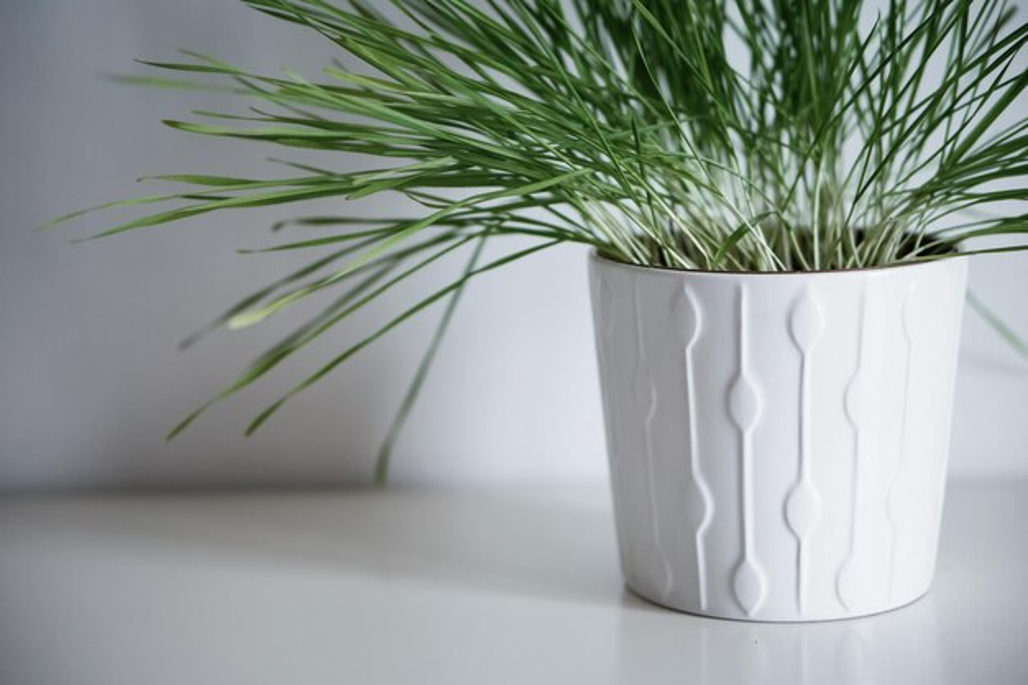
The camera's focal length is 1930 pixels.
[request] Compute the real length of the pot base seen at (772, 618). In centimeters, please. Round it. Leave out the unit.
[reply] 11
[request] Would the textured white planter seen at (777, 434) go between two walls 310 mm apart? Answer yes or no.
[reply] Yes
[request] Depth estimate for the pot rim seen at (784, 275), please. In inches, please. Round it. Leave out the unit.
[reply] 27
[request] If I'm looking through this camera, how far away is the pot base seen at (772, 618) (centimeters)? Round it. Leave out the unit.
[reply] 73
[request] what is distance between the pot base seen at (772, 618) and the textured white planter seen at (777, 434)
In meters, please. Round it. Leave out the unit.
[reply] 0.08
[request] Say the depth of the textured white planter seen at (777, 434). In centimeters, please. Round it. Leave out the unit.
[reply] 71
